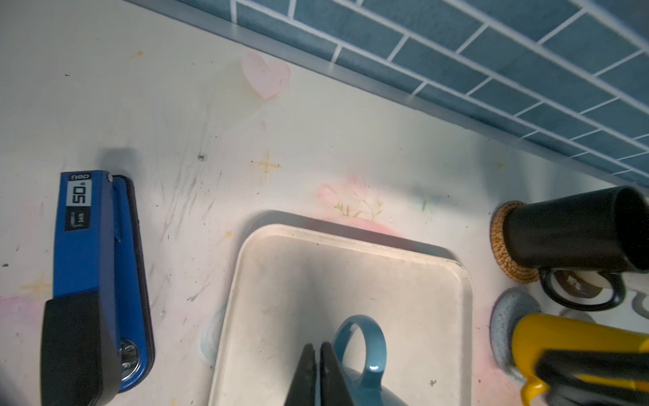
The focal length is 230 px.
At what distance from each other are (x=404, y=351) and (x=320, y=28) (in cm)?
35.0

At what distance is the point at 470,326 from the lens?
0.872 feet

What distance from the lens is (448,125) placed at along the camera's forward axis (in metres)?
0.314

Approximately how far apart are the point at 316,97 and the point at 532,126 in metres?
0.354

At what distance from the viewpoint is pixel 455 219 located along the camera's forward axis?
29.5 centimetres

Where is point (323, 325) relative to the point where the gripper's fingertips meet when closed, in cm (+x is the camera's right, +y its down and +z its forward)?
(0.8, 4.5, 13.2)

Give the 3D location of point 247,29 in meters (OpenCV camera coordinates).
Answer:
(-0.081, -0.212, 0.269)

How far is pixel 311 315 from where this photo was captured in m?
0.224

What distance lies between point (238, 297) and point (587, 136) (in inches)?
21.86

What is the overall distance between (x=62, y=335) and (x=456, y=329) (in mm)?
347

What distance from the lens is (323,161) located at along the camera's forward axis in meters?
0.253

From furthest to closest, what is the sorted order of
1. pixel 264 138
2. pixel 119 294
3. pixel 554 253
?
1. pixel 554 253
2. pixel 264 138
3. pixel 119 294

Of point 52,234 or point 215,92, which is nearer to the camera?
point 52,234

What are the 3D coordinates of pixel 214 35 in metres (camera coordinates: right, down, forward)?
(-0.107, -0.182, 0.239)

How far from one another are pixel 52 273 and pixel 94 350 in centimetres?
9.2

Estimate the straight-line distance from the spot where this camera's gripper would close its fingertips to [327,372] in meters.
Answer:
0.020

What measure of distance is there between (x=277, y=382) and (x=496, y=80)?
41.1cm

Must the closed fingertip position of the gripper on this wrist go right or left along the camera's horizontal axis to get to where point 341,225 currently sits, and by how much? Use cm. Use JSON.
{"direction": "right", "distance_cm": 2.8}

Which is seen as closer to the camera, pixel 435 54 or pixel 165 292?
pixel 165 292

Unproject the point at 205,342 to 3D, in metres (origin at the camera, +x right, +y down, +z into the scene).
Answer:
(-0.096, 0.097, 0.198)

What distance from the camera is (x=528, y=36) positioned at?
0.777 feet

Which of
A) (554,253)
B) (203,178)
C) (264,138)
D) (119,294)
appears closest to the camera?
(119,294)

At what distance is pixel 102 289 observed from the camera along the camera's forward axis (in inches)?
5.76

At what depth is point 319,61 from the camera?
11.46 inches

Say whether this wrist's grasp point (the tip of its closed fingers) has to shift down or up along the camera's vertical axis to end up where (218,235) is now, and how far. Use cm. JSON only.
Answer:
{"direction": "up", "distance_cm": 3.9}

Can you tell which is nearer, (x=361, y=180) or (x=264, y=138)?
(x=264, y=138)

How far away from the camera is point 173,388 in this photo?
0.188 meters
